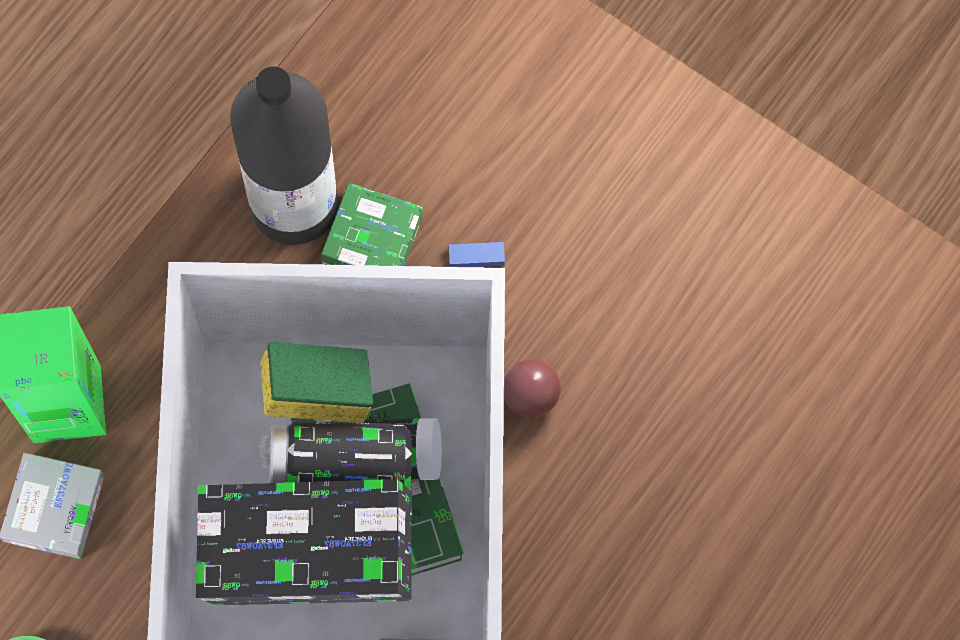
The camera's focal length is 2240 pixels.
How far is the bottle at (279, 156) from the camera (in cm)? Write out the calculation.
Physical span ≈ 8.5 cm
Opposite edges: (240, 165), (330, 145)
Span in the image = √((330 − 240)² + (165 − 145)²) = 92 px
Distance from the camera = focal length × physical span ÷ span in the image = 2240 × 8.5 ÷ 92 = 207.0 cm
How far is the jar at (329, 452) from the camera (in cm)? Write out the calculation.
Physical span ≈ 12.5 cm
Opposite edges: (270, 450), (411, 456)
Span in the image = √((411 − 270)² + (456 − 450)²) = 141 px
Distance from the camera = focal length × physical span ÷ span in the image = 2240 × 12.5 ÷ 141 = 198.6 cm
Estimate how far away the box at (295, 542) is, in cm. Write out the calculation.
Physical span ≈ 18.4 cm
Opposite edges: (197, 544), (411, 540)
Span in the image = √((411 − 197)² + (544 − 540)²) = 214 px
Distance from the camera = focal length × physical span ÷ span in the image = 2240 × 18.4 ÷ 214 = 192.6 cm
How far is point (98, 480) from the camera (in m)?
2.144
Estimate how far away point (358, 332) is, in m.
2.167
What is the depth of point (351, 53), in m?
2.302
